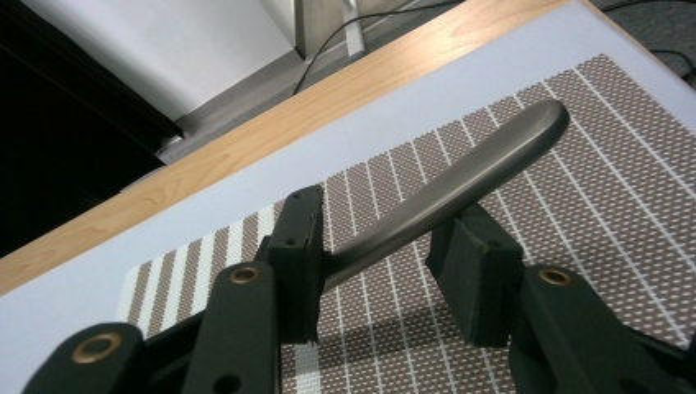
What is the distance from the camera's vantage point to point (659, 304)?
0.104m

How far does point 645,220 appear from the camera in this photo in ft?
0.381

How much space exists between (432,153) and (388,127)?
0.035 m

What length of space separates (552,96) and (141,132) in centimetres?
197.8

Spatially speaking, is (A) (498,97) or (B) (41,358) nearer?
(A) (498,97)

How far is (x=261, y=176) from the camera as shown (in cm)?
23.1

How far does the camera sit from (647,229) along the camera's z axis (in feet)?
0.376

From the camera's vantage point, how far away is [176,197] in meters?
0.312

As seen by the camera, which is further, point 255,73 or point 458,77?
point 255,73

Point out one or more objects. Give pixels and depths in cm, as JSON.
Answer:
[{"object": "striped placemat", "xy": [591, 164], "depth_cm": 13.3}]

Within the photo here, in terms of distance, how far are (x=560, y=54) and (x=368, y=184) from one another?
10.9cm

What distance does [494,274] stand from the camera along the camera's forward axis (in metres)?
0.074

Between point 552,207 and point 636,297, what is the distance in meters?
0.038

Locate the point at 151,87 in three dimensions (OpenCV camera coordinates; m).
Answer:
(-0.938, -0.530, 1.706)

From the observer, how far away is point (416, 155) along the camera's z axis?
0.178m

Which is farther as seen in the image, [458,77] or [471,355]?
[458,77]

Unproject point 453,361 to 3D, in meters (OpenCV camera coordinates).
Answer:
(0.037, 0.056, 0.122)

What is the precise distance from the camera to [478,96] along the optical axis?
0.584 ft
